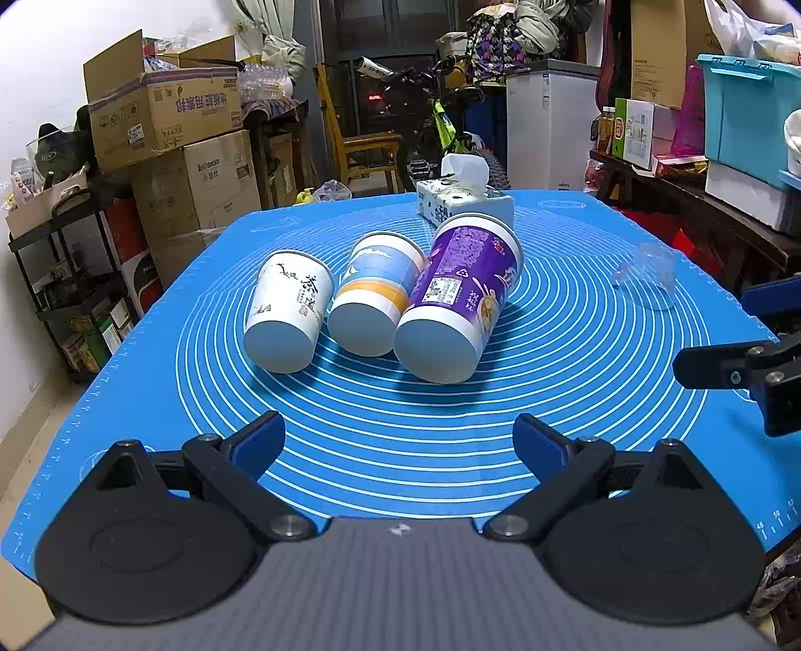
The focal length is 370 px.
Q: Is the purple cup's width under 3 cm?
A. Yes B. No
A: B.
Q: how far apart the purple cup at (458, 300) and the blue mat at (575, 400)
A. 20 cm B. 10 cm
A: B.
